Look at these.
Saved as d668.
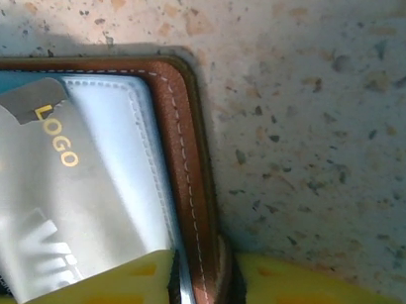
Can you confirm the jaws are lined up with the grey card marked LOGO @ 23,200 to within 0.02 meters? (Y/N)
N.
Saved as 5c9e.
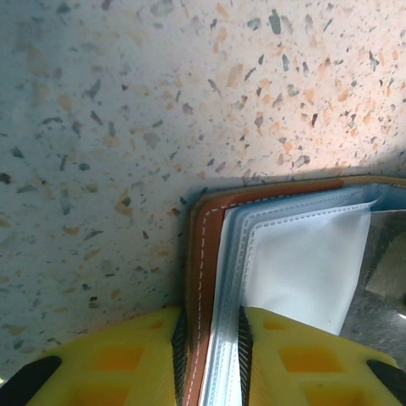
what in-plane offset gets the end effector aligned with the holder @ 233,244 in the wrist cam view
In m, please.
0.005 meters right, 0.026 meters up.
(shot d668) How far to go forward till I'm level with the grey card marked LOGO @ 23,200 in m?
Roughly 0.009 meters.
